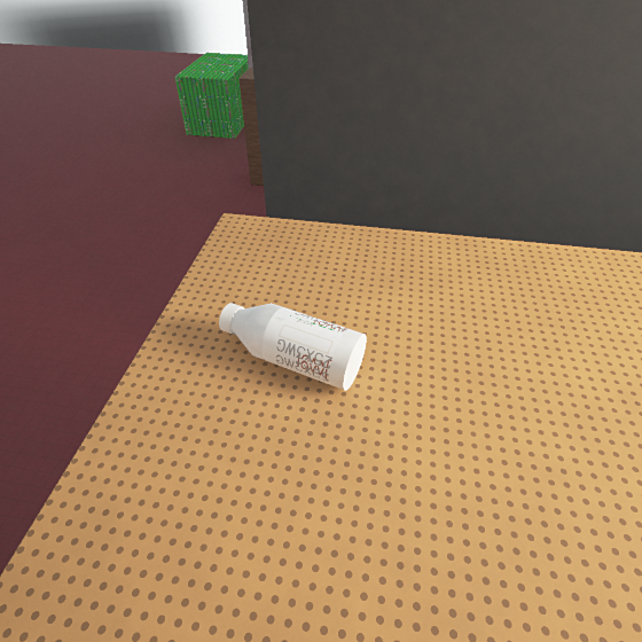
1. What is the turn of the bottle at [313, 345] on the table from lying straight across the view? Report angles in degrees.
25
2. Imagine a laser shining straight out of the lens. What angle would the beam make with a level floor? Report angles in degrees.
44
